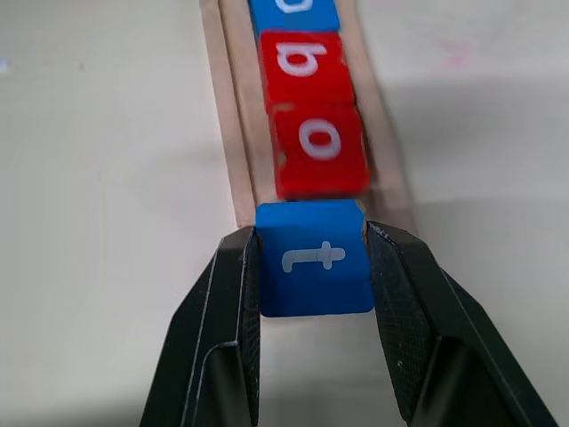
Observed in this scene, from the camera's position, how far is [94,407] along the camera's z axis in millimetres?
114

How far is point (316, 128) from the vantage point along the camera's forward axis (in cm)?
12.2

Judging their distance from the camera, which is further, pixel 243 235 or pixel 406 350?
pixel 243 235

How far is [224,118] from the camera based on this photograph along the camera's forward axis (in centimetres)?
13.3

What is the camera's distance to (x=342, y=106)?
0.125 metres

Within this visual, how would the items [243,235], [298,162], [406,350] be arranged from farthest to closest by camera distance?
[298,162]
[243,235]
[406,350]

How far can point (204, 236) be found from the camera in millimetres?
128

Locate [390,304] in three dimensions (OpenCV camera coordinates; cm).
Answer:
(2.4, 2.0, 7.8)

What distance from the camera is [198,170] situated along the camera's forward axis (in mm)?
133

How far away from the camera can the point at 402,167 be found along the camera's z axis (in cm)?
13.4

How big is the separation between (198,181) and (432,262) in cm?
8.9

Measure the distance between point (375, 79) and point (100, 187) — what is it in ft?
0.381

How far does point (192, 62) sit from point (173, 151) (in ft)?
0.128

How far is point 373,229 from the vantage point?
0.092m

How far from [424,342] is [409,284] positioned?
0.011 m

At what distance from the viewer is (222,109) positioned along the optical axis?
13.4 cm

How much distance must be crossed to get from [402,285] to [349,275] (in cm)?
2.6

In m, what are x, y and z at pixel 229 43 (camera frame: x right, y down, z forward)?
(-0.020, -0.068, 0.140)

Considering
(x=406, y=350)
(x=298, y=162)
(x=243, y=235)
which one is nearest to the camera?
(x=406, y=350)

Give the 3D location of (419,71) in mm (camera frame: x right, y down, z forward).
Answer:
(58, -59, 145)

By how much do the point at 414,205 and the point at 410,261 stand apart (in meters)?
0.064

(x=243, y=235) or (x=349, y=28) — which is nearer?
(x=243, y=235)
